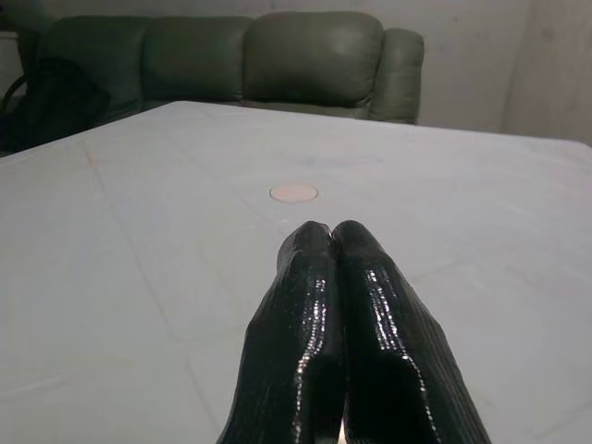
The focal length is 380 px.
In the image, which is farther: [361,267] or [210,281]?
[210,281]

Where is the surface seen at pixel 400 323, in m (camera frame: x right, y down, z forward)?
(0.018, 0.018, 0.062)

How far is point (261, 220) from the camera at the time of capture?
1.099 feet

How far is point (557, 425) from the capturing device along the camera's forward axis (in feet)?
0.533

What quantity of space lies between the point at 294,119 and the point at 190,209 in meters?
0.530

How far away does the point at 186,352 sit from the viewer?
0.648 ft

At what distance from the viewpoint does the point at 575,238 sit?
1.033 ft

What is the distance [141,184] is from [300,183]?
0.173 metres

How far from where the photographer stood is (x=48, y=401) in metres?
0.172

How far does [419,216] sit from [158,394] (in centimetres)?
26.2

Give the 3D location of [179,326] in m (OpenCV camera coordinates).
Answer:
(-0.065, 0.063, 0.215)

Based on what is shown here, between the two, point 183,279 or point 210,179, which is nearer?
point 183,279

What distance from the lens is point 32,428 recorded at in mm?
160

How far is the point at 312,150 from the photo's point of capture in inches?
21.10

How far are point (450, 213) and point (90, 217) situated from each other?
33.2cm

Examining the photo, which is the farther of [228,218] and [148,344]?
[228,218]

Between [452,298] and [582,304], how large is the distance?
0.267 ft

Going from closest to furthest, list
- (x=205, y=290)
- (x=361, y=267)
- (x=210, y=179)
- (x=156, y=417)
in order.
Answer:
1. (x=361, y=267)
2. (x=156, y=417)
3. (x=205, y=290)
4. (x=210, y=179)

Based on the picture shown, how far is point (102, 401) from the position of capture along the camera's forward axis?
0.171 meters

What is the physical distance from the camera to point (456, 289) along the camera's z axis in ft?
0.820

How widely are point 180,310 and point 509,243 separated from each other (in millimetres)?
260

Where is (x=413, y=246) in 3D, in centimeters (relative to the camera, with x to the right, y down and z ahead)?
(9.5, 2.3, 29.8)

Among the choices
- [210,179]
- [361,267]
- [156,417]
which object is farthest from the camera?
[210,179]
